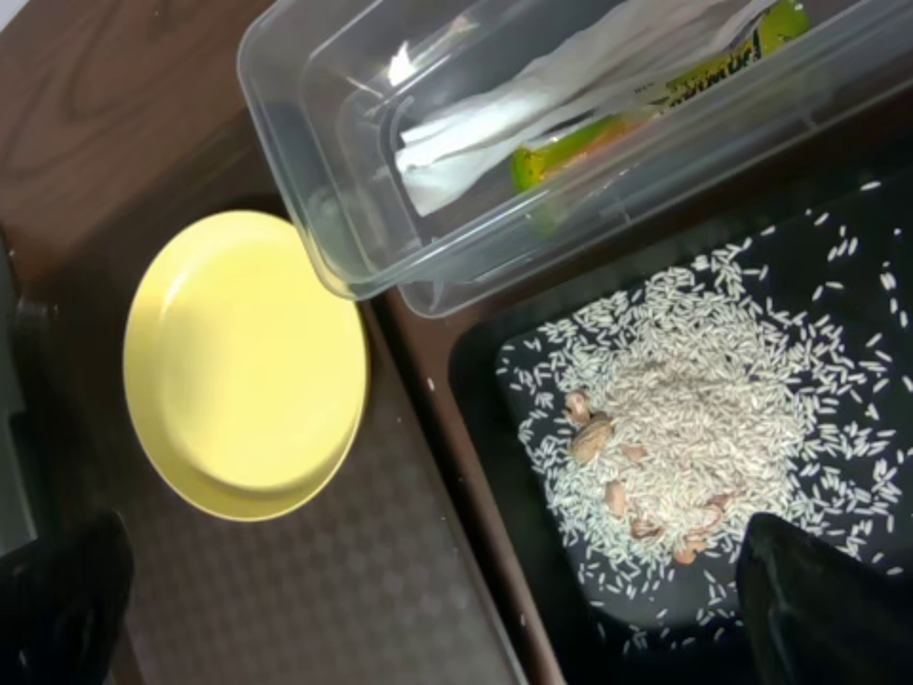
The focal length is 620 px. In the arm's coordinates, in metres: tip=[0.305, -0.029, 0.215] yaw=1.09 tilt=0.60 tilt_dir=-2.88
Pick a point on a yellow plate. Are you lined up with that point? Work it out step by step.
Yellow plate: pixel (244, 345)
Where the gripper would land if lowered straight down: (619, 415)
Offset right in the picture ≈ -0.226 m
Offset up in the picture ≈ 0.031 m
Picture right, in the arm's axes = (cos(yaw), sin(yaw)) = (cos(1.09), sin(1.09)) = (0.462, 0.887)
Picture up, in the arm's axes = (-sin(yaw), cos(yaw)) = (-0.887, 0.462)
Move = offset right × picture right + offset up × picture up = -0.226 × (0.462, 0.887) + 0.031 × (-0.887, 0.462) = (-0.132, -0.186) m
Goal = tip + move = (0.305, -0.029) + (-0.132, -0.186) = (0.173, -0.215) m
Distance to move = √((-0.132)² + (-0.186)²) = 0.228 m
Lined up (within 0.02 m)? 0.228 ≥ 0.02, so no
